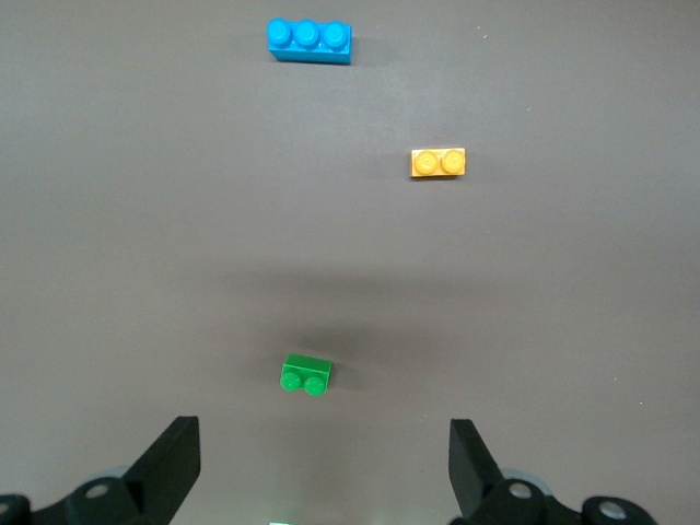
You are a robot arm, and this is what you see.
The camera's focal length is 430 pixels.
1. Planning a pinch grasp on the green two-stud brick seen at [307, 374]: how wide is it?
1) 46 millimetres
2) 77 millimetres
1) 46 millimetres
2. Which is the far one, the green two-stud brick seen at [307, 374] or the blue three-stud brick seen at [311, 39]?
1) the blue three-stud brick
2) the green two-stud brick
2) the green two-stud brick
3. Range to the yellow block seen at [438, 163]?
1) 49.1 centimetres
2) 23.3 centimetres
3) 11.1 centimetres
1) 49.1 centimetres
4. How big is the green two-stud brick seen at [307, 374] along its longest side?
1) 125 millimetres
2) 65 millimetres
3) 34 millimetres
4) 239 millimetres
2) 65 millimetres
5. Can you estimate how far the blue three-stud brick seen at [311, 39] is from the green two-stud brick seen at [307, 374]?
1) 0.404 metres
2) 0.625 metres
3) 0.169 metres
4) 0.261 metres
1) 0.404 metres
